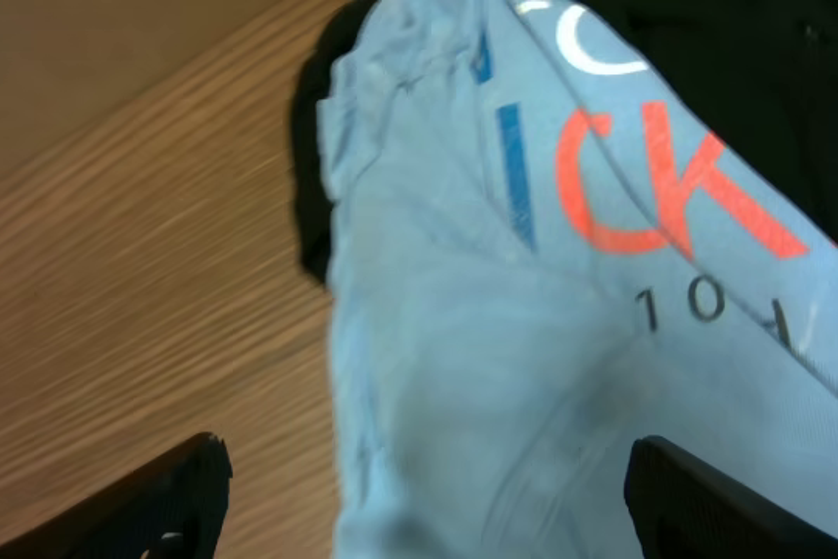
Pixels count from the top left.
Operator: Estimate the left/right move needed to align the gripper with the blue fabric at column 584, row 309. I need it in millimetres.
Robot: 49 millimetres right, more or less.
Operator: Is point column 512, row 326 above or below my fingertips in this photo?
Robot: Point column 512, row 326 appears above the fingertips in the photo.
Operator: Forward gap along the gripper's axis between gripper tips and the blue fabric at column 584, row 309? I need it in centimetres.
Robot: About 6.9 centimetres along the axis.
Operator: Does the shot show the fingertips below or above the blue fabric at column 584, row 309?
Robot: In the shot, the fingertips are below the blue fabric at column 584, row 309.
